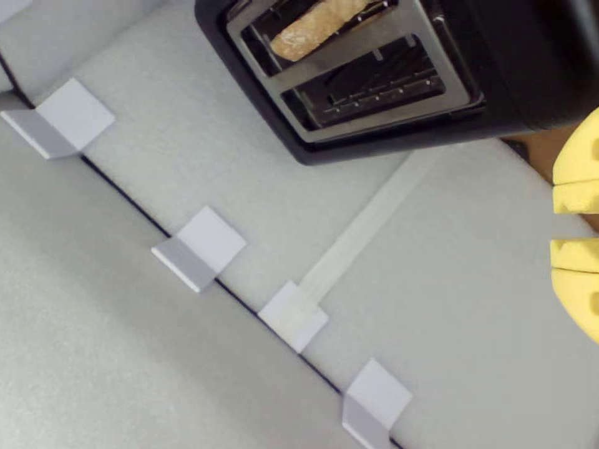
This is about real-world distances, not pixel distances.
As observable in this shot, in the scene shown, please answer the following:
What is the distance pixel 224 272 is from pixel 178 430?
221 millimetres

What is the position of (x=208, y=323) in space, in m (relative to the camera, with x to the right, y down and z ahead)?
(-0.096, 0.104, 0.481)

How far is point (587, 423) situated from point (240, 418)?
486 millimetres

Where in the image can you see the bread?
(312, 28)

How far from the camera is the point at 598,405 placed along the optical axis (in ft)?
2.023

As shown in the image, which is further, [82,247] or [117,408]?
[82,247]

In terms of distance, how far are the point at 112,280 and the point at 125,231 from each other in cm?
7.5

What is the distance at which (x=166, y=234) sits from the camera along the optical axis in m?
0.560

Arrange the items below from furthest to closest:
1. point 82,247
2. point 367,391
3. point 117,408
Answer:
point 367,391 > point 82,247 > point 117,408

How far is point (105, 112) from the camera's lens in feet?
1.880

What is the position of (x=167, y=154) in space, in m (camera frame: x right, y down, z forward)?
(-0.167, -0.089, 0.584)

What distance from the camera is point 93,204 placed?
1.646ft

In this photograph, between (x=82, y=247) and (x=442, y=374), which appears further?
(x=442, y=374)

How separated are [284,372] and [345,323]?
0.113 m

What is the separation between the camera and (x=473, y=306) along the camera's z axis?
620mm

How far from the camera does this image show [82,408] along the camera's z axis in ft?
1.147

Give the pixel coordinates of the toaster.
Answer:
(505, 62)

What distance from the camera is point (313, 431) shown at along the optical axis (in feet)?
1.548

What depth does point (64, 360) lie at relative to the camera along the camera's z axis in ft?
1.205
